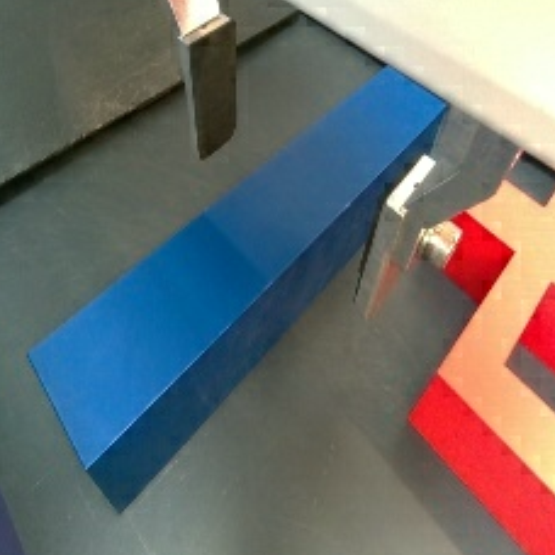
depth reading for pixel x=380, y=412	15 cm
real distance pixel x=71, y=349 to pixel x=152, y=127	14 cm
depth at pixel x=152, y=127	23 cm
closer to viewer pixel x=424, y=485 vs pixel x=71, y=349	pixel x=71, y=349
